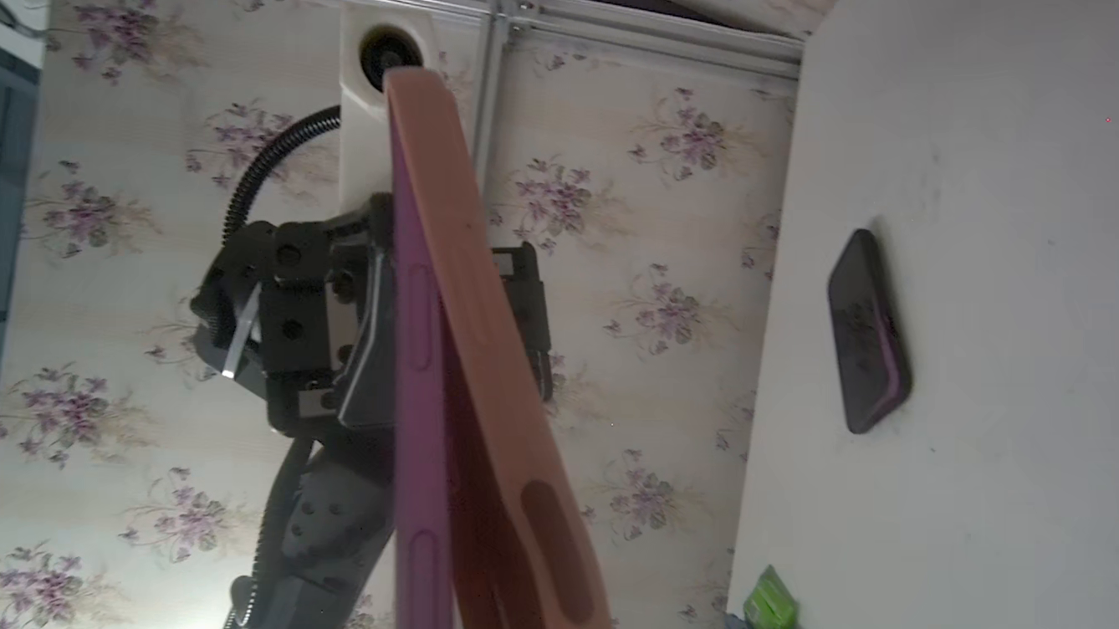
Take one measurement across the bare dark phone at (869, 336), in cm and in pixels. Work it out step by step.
Real size ≈ 15.1 cm
Opposite edges: (854, 232), (881, 417)
Apparent size = √((881 − 854)² + (417 − 232)²) = 187 px
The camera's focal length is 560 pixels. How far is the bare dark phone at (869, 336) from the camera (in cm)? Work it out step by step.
Depth = focal length × real size / apparent size = 560 × 15.1 / 187 = 45.2 cm
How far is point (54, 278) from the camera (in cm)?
69.7
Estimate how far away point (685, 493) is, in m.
0.749
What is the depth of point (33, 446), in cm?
69.5
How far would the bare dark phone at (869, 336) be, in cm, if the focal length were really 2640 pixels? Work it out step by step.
Depth = focal length × real size / apparent size = 2640 × 15.1 / 187 = 213.2 cm
